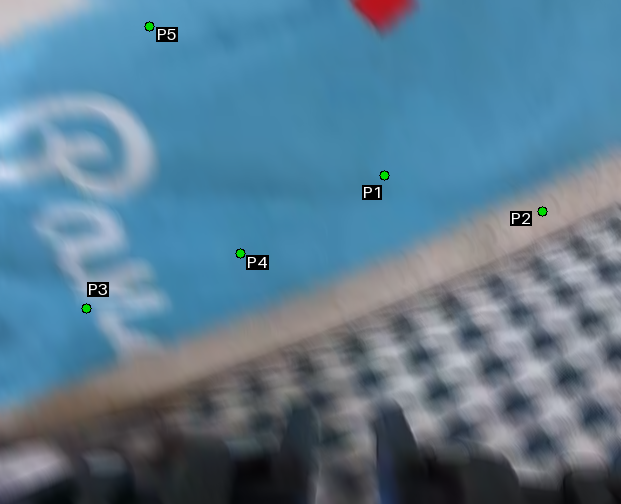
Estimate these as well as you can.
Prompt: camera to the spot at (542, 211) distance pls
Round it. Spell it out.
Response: Twenty-seven centimetres

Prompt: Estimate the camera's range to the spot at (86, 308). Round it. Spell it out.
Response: Thirty centimetres

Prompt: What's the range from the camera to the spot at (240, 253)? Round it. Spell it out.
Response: Thirty centimetres

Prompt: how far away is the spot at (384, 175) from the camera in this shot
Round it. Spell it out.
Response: Thirty centimetres

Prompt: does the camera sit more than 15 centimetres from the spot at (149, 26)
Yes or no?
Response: Yes

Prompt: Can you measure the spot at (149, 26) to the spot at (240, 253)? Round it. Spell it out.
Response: Eleven centimetres

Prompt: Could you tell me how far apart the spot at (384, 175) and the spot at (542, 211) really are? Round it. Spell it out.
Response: Eight centimetres

